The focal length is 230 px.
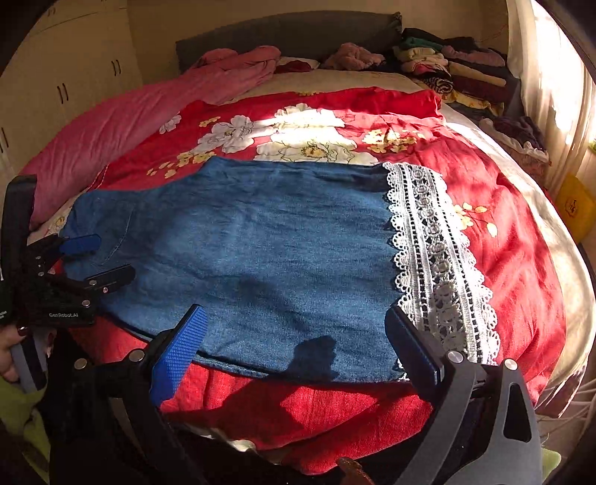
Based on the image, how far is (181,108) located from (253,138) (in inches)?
18.97

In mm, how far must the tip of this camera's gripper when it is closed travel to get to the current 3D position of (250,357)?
51

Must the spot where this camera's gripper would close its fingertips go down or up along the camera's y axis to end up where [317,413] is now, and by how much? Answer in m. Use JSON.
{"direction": "down", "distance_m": 0.075}

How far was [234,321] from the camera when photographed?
0.15m

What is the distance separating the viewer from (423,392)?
63 mm

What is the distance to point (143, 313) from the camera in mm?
165

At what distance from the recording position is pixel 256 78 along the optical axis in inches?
37.80

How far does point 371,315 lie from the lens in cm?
14.3

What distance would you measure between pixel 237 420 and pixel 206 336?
0.229ft

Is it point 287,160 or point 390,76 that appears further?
point 390,76

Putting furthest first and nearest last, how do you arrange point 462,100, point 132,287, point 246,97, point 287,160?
point 462,100
point 246,97
point 287,160
point 132,287

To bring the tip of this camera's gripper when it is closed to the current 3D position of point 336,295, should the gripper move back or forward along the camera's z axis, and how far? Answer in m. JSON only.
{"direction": "forward", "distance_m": 0.026}

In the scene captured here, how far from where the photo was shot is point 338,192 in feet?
0.71

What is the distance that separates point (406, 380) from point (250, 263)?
0.14 metres

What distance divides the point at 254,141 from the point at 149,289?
277mm

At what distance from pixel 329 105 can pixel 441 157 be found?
299mm

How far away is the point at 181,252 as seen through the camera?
0.20 metres

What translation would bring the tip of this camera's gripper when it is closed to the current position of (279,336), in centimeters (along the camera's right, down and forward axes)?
(-1.2, 2.5, 1.7)

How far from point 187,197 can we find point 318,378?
234 millimetres

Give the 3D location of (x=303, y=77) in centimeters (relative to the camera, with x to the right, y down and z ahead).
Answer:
(4.1, -95.1, 104.5)

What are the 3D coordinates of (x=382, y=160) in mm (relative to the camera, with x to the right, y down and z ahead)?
(119, -116, 282)

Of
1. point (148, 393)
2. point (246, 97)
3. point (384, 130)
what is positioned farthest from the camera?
point (246, 97)

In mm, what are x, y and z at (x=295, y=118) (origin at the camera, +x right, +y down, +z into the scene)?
(0, -251, 407)

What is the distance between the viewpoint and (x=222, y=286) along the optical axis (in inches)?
6.71

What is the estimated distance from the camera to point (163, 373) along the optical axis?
6.6 centimetres

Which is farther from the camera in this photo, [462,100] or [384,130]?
[462,100]
